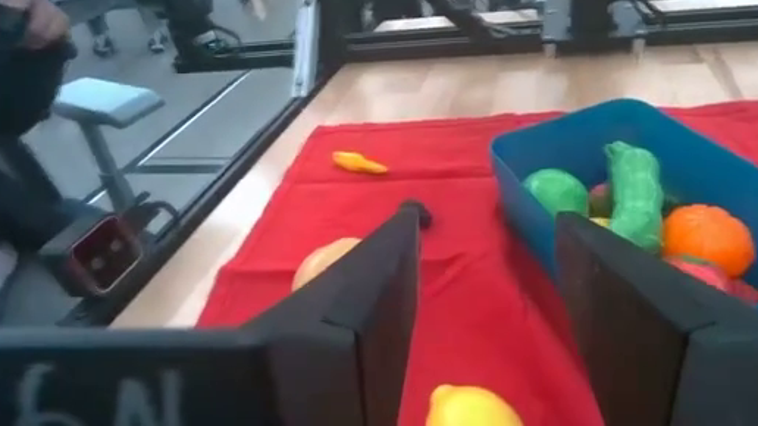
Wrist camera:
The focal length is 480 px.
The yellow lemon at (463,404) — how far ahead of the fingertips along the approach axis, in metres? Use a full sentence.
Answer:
The fingertips would draw even with the yellow lemon at (463,404) after a forward move of 0.065 m.
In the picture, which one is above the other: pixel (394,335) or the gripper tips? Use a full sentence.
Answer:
The gripper tips appear above pixel (394,335) in the picture.
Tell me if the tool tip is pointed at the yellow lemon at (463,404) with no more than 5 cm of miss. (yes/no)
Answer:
No.
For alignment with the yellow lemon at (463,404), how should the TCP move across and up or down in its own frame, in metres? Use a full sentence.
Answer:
In the end effector's frame, pointing the fingers straight at the yellow lemon at (463,404) calls for a shift of 0.003 m to the left and 0.122 m down.
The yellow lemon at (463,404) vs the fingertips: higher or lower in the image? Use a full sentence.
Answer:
In the image, the yellow lemon at (463,404) appears lower than the fingertips.
